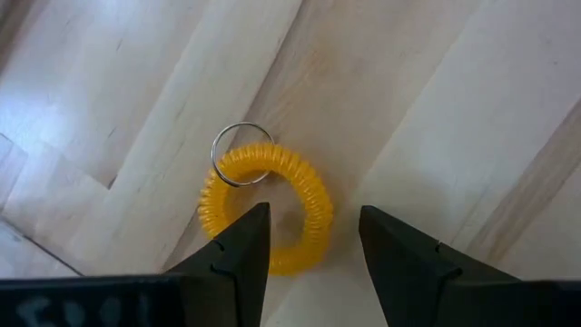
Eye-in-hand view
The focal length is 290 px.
* **the orange spring keychain at 316,211 distance to camera:** 0.098 meters
* **depth reading for point 240,122:** 0.105 meters
* **the wooden table at 454,109 distance from lens:** 0.093 meters
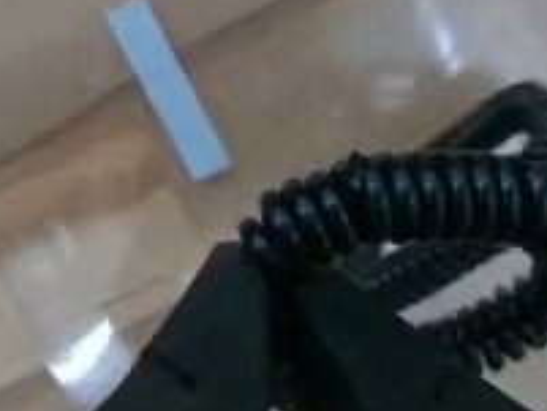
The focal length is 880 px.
* **point 229,371 distance to camera:** 0.075 meters
* **depth reading for point 17,69:** 0.185 meters
* **the black spring keychain at 442,210 distance from lens:** 0.104 meters
